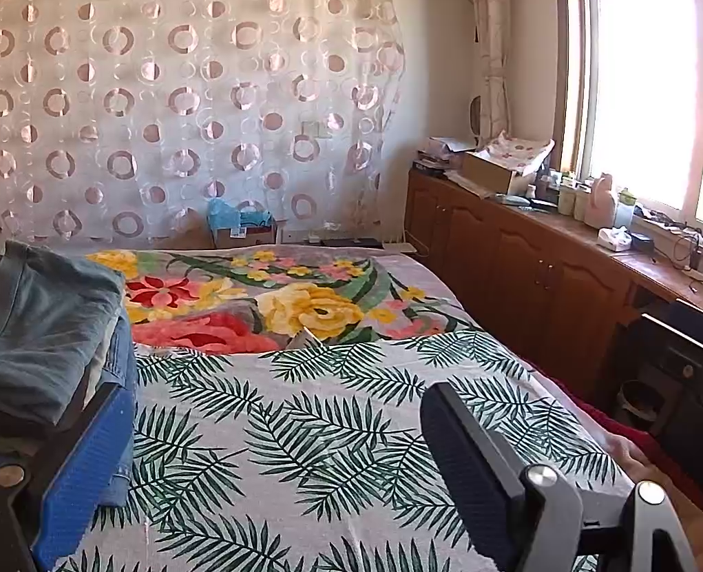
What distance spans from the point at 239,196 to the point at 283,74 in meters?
0.67

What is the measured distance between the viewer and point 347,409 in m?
0.47

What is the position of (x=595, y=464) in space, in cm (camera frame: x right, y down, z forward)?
(29.0, 19.9, 40.5)

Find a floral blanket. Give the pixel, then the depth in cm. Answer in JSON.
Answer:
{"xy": [259, 300], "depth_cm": 118.8}

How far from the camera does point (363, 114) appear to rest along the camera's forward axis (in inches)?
83.89

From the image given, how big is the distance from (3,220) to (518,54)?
283.9cm

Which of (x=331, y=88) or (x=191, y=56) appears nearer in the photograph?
(x=191, y=56)

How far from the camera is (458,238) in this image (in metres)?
2.07

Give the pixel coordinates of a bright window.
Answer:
(699,93)

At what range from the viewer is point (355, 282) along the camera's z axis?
1.40 m

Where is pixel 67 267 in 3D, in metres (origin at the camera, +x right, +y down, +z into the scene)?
(-0.284, -0.019, 0.363)

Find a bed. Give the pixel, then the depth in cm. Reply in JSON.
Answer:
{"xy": [321, 506], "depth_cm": 33.9}

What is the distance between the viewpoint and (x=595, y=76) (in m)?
1.66

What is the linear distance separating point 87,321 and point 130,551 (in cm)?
20.6

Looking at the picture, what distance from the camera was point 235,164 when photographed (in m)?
2.03

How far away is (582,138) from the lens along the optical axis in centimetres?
182.0

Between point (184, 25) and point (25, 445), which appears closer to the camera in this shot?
point (25, 445)

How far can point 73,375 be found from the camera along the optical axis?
0.874 feet

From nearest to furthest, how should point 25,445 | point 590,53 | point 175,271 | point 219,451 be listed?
point 25,445 → point 219,451 → point 175,271 → point 590,53

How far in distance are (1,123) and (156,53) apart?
33.71 inches
